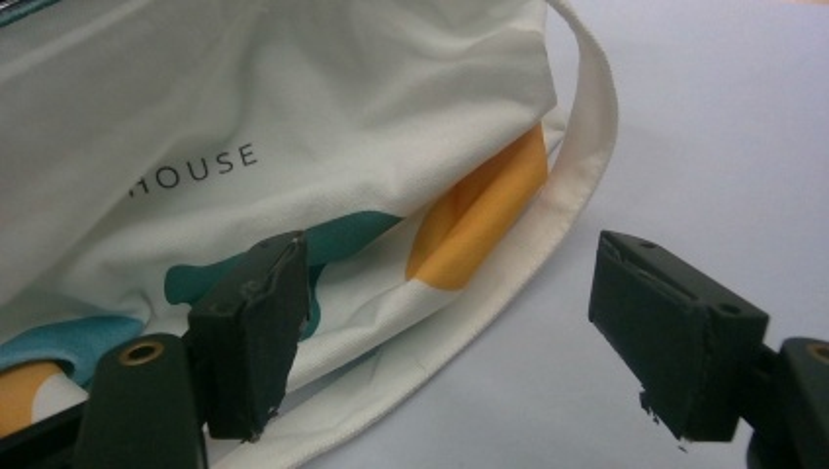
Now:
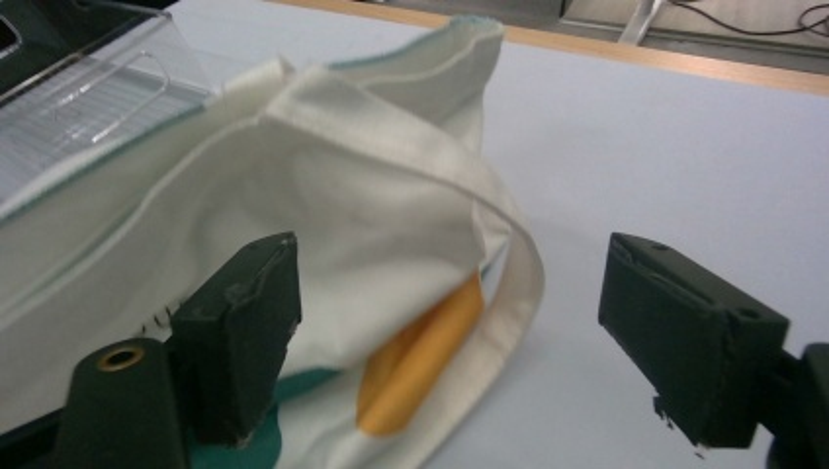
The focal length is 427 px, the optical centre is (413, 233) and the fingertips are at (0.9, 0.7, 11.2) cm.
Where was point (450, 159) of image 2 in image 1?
out of view
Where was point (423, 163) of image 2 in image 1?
out of view
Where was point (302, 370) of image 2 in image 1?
[352, 212]
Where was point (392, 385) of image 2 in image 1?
[451, 240]
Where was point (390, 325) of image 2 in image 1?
[453, 167]
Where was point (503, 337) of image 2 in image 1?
[568, 199]
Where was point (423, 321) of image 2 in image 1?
[488, 172]
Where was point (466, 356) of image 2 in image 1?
[528, 222]
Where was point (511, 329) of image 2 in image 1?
[577, 190]
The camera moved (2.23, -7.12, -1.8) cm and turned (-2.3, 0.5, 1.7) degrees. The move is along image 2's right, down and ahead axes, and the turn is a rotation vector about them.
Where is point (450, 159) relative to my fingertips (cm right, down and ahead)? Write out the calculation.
Same point in image 1: out of view, so can't triangulate
Depth: about 15.9 cm
Right of the camera = (x - centre x) * depth / focal length = (450 - 413) * 15.9 / 427 = 1.4 cm
Down from the camera = (y - centre y) * depth / focal length = (159 - 233) * 15.9 / 427 = -2.8 cm
Offset = (right, down, depth) - fingertips = (1.4, -2.8, 15.9) - (0.9, 0.7, 11.2) = (0.5, -3.5, 4.7) cm
Between the fingers? no
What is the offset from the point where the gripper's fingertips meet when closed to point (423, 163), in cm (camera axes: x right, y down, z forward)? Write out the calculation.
Same point in image 1: out of view, so can't triangulate
Depth: about 15.4 cm
Right of the camera = (x - centre x) * depth / focal length = (423 - 413) * 15.4 / 427 = 0.4 cm
Down from the camera = (y - centre y) * depth / focal length = (163 - 233) * 15.4 / 427 = -2.5 cm
Offset = (right, down, depth) - fingertips = (0.4, -2.5, 15.4) - (0.9, 0.7, 11.2) = (-0.5, -3.2, 4.2) cm
Between the fingers? no
